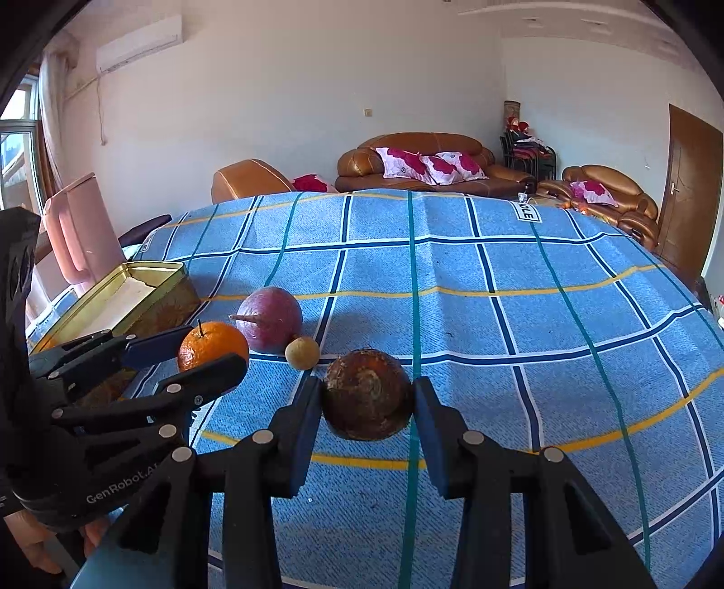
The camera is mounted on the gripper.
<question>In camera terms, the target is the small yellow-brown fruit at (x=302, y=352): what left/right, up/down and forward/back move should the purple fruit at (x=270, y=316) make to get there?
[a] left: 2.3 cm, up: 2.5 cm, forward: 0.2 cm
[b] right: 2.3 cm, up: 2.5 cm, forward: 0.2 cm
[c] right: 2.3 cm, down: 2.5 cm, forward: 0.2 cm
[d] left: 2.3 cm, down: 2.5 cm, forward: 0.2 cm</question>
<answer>[c]</answer>
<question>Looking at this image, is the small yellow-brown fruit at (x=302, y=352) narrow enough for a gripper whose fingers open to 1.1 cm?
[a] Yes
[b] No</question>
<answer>[b]</answer>
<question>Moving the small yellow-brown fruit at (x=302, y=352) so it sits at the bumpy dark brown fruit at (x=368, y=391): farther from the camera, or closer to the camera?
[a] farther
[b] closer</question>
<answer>[b]</answer>
